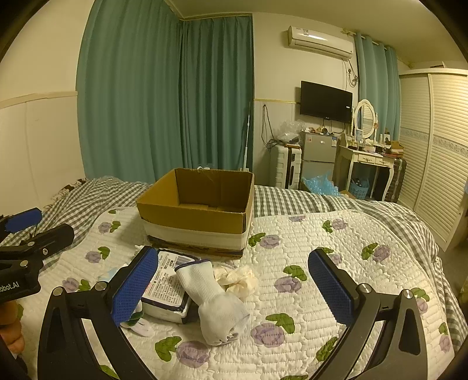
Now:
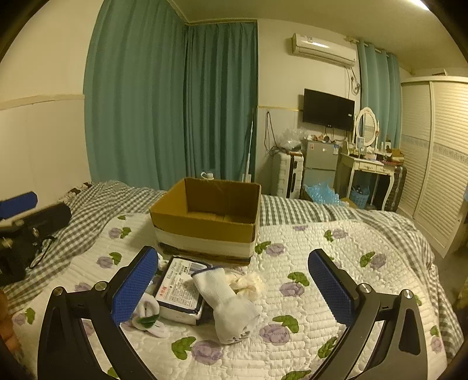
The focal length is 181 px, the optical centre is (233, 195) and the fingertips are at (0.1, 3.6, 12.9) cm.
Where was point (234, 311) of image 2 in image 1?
[220, 310]
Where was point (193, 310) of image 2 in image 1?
[178, 308]
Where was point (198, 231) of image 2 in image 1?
[186, 222]
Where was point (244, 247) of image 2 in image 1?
[236, 239]
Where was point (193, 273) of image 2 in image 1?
[177, 267]
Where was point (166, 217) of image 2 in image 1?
[154, 208]
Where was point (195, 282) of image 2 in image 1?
[179, 278]
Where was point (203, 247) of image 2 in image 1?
[192, 239]
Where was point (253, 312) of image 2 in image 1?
[242, 312]
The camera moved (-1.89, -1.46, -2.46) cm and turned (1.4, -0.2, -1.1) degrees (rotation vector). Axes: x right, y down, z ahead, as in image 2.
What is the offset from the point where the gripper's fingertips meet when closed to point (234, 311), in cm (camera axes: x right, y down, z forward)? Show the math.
Same point in image 1: (220, 310)
Lens distortion: too large to triangulate
Depth by eye ≈ 20.7 cm
Right of the camera ≈ 0.1 cm
Down from the camera ≈ 15.5 cm
Offset = (right, down, depth) − fingertips = (0.1, 15.5, 20.7) − (0.1, 3.6, 12.9) = (0.0, 11.9, 7.8) cm
Would the fingertips close on that exact spot? no
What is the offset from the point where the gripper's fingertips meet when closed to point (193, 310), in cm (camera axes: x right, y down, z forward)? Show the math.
Same point in image 1: (178, 308)
Lens distortion: too large to triangulate
Depth by eye ≈ 22.6 cm
Right of the camera ≈ -6.0 cm
Down from the camera ≈ 17.2 cm
Offset = (right, down, depth) − fingertips = (-6.0, 17.2, 22.6) − (0.1, 3.6, 12.9) = (-6.1, 13.6, 9.7) cm
Would the fingertips close on that exact spot? no
